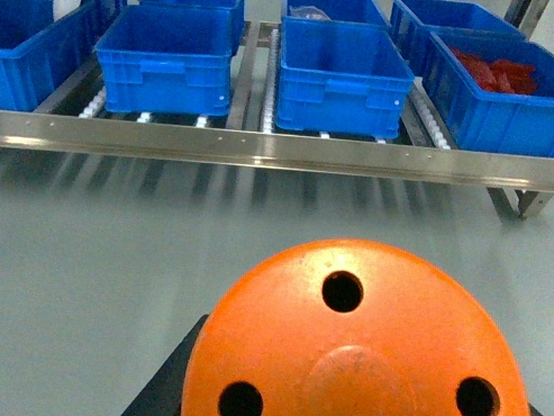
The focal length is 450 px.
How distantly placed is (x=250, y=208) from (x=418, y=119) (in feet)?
1.926

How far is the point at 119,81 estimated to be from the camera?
1.103 meters

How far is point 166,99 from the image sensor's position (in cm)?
114.5

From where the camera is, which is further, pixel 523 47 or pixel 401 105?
pixel 523 47

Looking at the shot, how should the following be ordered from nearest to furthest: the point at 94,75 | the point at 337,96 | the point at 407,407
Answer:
the point at 407,407 → the point at 337,96 → the point at 94,75

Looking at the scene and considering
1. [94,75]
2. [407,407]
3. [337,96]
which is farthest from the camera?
[94,75]

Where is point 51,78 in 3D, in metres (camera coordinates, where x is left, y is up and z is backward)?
(0.597, 0.343, -1.177)

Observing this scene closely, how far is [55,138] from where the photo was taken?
43.95 inches

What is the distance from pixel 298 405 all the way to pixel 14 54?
1.151m

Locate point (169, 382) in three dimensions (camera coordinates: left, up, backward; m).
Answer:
(0.019, -0.030, -0.077)

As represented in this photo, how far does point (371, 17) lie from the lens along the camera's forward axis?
65.22 inches

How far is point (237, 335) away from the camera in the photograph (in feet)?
0.243

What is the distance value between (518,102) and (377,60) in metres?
0.491

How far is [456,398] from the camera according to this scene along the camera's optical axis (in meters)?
0.071

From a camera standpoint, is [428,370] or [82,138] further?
[82,138]

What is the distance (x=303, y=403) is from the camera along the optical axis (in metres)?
0.070

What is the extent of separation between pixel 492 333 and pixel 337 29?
1.454 m

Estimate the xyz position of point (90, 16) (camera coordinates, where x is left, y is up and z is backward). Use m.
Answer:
(0.596, 0.612, -1.422)

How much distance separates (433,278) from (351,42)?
4.820 feet

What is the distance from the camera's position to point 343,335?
0.238 feet

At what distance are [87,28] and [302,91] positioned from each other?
769 millimetres

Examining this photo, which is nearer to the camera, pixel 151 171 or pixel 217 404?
pixel 217 404

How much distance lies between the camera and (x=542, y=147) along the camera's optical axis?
1161 millimetres
